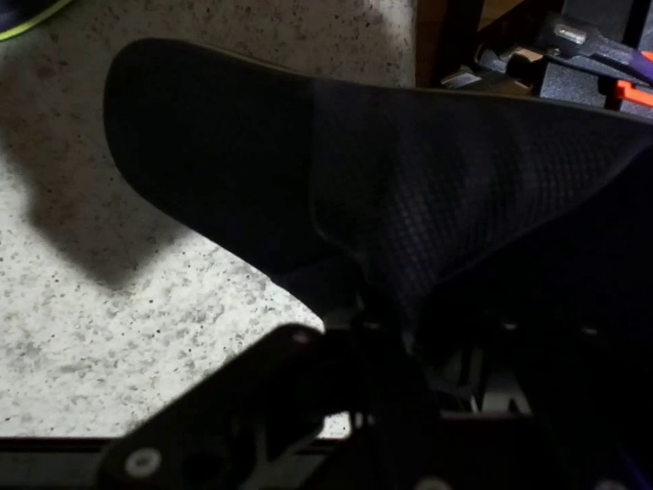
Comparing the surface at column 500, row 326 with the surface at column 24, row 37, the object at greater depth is the surface at column 24, row 37.
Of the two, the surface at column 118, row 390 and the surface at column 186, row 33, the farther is the surface at column 118, row 390.
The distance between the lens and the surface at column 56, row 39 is twelve inches.
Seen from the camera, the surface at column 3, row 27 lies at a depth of eleven inches.
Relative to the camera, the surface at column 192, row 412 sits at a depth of four inches.
